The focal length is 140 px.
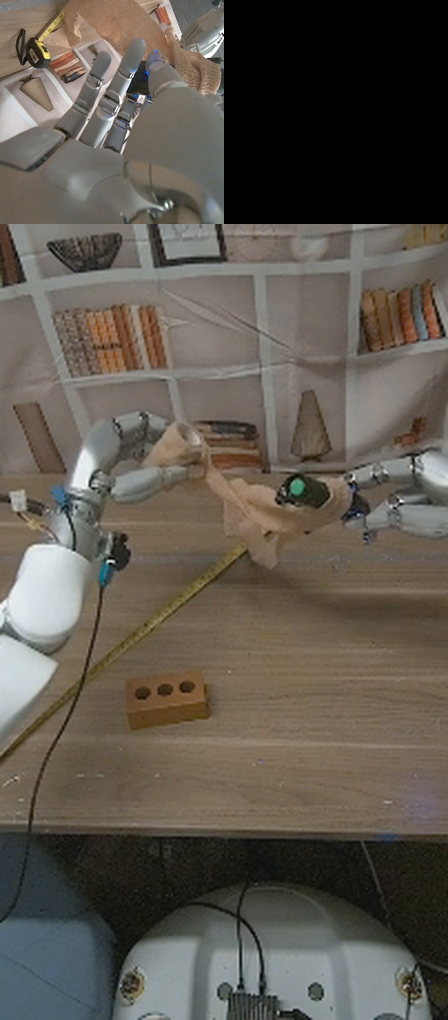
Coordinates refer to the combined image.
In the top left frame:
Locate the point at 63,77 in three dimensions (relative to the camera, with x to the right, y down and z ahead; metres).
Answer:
(-0.195, -0.129, 0.580)

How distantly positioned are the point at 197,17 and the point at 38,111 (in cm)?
199.2

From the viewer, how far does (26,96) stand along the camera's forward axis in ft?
1.66

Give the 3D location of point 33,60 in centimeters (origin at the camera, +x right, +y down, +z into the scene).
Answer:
(-22.3, -13.6, 41.9)

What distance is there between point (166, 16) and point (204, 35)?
89.2 cm

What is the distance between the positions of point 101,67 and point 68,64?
0.54 metres

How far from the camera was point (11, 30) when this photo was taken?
0.34 meters

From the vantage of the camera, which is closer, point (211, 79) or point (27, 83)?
point (211, 79)

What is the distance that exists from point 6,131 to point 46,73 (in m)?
0.23

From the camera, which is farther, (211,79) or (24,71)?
(24,71)

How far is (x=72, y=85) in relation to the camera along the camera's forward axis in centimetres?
59.7

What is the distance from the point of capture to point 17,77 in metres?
0.50

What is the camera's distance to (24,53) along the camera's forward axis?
437mm

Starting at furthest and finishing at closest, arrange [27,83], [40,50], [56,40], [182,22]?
1. [182,22]
2. [27,83]
3. [56,40]
4. [40,50]

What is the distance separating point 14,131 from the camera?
0.48m

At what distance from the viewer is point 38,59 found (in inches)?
16.36

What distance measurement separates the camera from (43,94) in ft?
1.77
